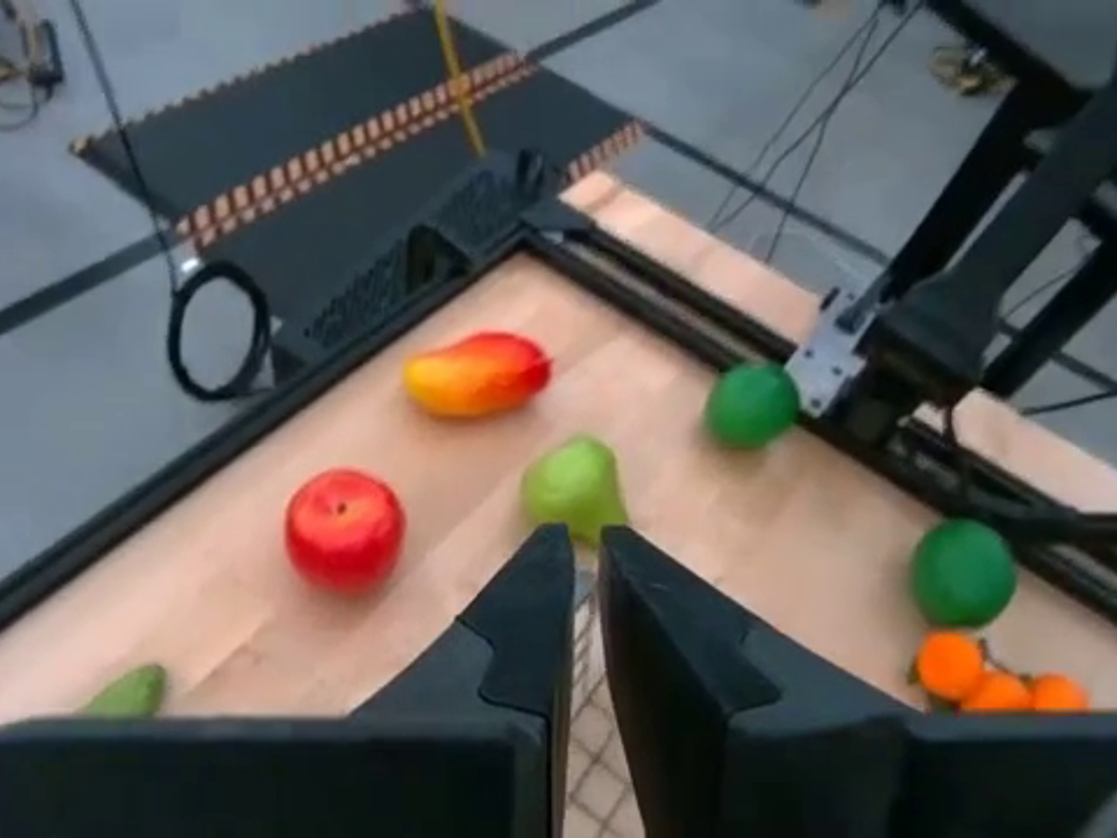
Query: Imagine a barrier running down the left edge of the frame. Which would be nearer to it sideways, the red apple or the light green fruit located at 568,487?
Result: the red apple
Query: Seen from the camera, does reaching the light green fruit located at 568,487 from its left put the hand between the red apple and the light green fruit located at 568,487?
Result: yes
